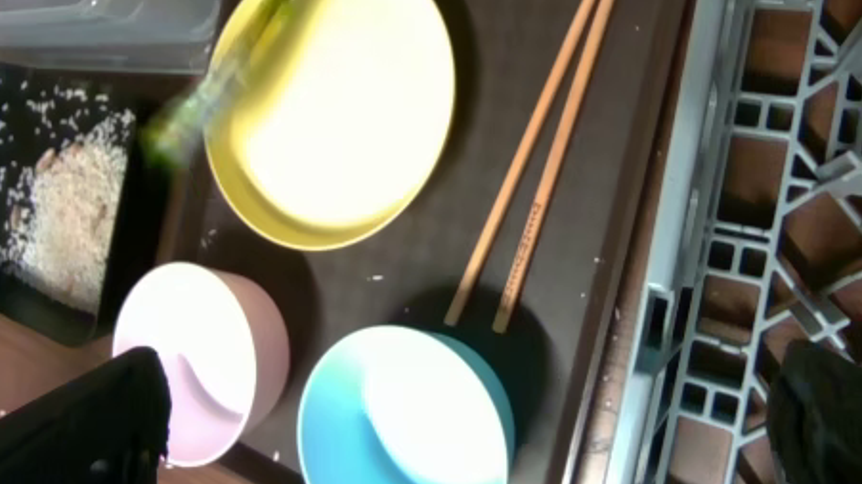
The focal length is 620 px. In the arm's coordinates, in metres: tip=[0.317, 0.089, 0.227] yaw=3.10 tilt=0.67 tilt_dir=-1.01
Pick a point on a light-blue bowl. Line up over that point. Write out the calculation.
Light-blue bowl: pixel (408, 421)
Spot straight below the gripper: (652, 293)
Gap right in the image ≈ -0.134 m
Gap up in the image ≈ -0.077 m
Image right, in the arm's axes = (cos(yaw), sin(yaw)) = (cos(3.10), sin(3.10)) = (-0.999, 0.042)
Image up, in the arm's axes = (-sin(yaw), cos(yaw)) = (-0.042, -0.999)
Move = gap right · image right + gap up · image up = -0.134 · (-0.999, 0.042) + (-0.077) · (-0.042, -0.999) = (0.137, 0.071) m
New position = tip + move = (0.317, 0.089) + (0.137, 0.071) = (0.454, 0.160) m
Length of the move = √(0.137² + 0.071²) = 0.154 m
Lined up already (within 0.02 m)? 0.154 ≥ 0.02, so no
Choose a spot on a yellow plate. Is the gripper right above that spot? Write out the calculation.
Yellow plate: pixel (325, 144)
Spot straight below the gripper: (652, 293)
Gap right in the image ≈ -0.196 m
Gap up in the image ≈ 0.086 m
Image right, in the arm's axes = (cos(yaw), sin(yaw)) = (cos(3.10), sin(3.10)) = (-0.999, 0.042)
Image up, in the arm's axes = (-sin(yaw), cos(yaw)) = (-0.042, -0.999)
Move = gap right · image right + gap up · image up = -0.196 · (-0.999, 0.042) + 0.086 · (-0.042, -0.999) = (0.192, -0.094) m
New position = tip + move = (0.317, 0.089) + (0.192, -0.094) = (0.509, -0.005) m
Length of the move = √(0.192² + (-0.094)²) = 0.214 m
Lined up (within 0.02 m)? 0.214 ≥ 0.02, so no
